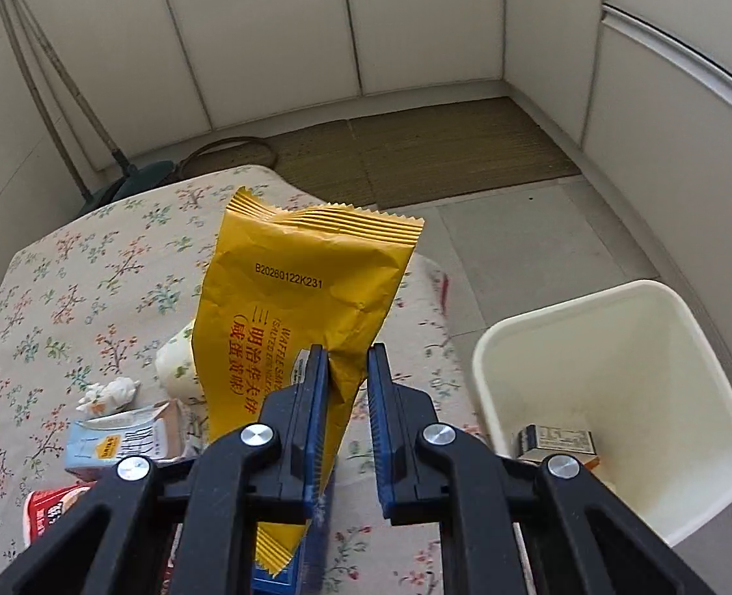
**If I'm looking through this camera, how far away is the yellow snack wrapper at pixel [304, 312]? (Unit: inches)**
5.0

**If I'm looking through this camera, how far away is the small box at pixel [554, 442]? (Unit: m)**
0.450

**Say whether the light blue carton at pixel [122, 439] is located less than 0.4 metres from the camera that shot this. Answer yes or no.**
yes

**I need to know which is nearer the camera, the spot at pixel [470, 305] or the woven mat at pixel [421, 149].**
spot at pixel [470, 305]

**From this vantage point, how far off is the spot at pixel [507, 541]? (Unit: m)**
0.054

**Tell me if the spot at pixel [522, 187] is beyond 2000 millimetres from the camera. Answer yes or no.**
no

